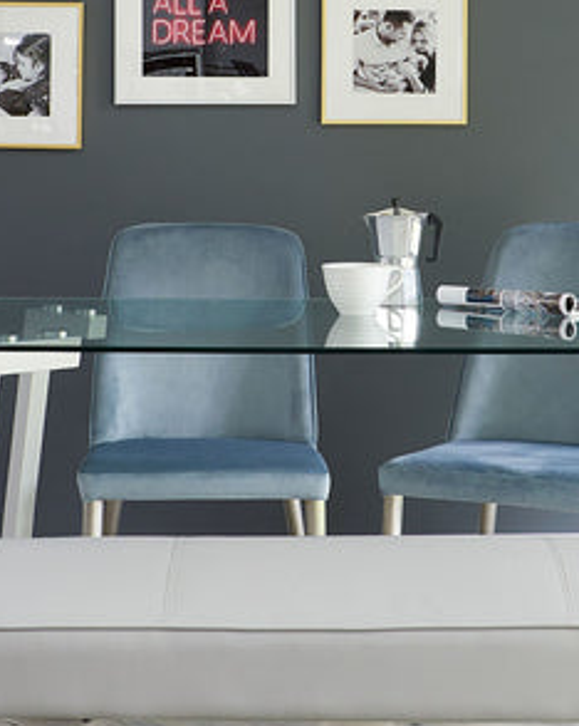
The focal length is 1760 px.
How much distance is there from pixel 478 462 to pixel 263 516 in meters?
1.09

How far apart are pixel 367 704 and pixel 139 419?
1.63m

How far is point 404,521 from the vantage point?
4245 mm

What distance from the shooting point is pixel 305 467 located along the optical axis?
330cm

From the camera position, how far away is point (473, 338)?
261cm

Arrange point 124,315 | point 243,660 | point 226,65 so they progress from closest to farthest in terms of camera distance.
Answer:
1. point 243,660
2. point 124,315
3. point 226,65

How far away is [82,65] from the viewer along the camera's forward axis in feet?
13.6

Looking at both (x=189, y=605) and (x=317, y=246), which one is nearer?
(x=189, y=605)

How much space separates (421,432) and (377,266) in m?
1.30

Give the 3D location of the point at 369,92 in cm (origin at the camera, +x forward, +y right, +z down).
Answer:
(414, 19, -64)

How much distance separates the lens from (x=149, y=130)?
4157mm

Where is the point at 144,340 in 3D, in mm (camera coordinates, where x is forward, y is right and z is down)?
(2532, -207, -32)

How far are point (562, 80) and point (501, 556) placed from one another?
2101 mm

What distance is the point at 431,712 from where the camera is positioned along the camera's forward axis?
2120 millimetres

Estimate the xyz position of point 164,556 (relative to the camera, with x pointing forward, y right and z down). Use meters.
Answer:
(2.33, -0.16, 0.25)

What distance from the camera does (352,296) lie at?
2983 mm

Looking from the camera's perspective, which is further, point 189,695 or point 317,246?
point 317,246

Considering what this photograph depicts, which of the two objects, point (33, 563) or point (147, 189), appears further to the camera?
point (147, 189)

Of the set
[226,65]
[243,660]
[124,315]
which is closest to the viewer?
[243,660]

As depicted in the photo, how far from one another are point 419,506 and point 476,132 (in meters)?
0.91

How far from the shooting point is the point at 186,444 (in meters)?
3.48

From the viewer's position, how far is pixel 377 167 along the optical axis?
164 inches

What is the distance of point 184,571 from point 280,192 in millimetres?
2024
